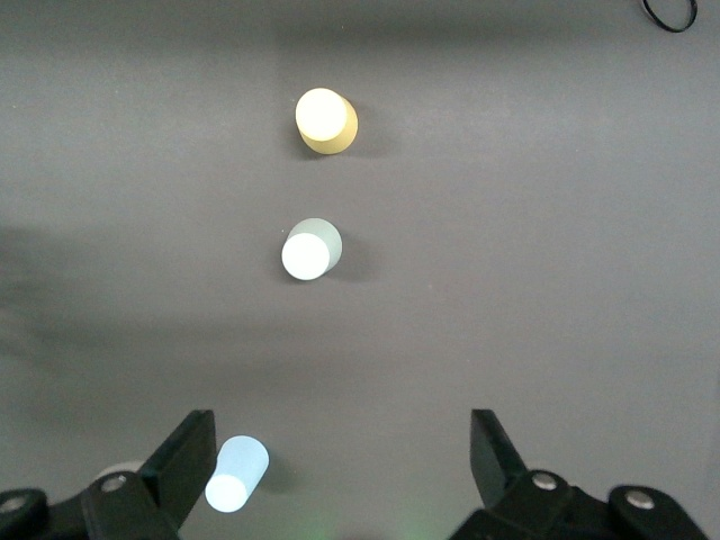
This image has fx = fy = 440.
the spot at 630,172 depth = 56 centimetres
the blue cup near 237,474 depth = 59 centimetres
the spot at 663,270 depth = 59 centimetres
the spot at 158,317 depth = 62 centimetres
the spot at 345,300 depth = 61 centimetres
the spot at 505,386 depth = 63 centimetres
